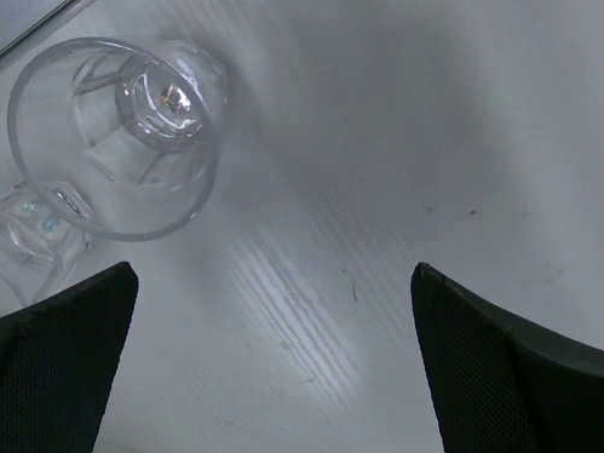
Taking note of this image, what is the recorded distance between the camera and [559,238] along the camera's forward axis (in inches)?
8.81

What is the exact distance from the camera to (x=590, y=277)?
23.3cm

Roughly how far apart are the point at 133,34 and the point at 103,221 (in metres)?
0.092

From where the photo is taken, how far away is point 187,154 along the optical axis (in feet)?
0.701

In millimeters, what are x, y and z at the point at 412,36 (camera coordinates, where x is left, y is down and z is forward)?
(-43, -74, 186)

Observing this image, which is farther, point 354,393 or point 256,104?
point 354,393

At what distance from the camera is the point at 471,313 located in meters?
0.102

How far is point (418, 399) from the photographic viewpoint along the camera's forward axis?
27.7cm

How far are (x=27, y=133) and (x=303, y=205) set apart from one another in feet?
0.430

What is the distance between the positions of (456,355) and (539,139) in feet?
0.436

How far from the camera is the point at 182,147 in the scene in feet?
0.696

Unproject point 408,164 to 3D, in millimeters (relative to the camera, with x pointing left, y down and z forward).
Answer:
(-47, -28, 211)

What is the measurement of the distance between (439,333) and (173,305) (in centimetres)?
17.1

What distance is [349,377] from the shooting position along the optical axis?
27.2cm

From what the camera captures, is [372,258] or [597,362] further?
[372,258]

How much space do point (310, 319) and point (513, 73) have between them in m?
0.151

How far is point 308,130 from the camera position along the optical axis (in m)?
0.206

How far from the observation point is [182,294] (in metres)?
0.251

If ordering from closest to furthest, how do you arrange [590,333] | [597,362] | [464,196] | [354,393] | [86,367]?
[597,362], [86,367], [464,196], [590,333], [354,393]

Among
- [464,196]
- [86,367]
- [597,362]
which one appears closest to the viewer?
[597,362]

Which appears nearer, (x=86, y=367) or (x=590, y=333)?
(x=86, y=367)

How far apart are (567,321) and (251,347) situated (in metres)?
0.166

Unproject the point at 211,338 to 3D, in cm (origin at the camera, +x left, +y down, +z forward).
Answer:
(5.1, 6.2, 26.4)
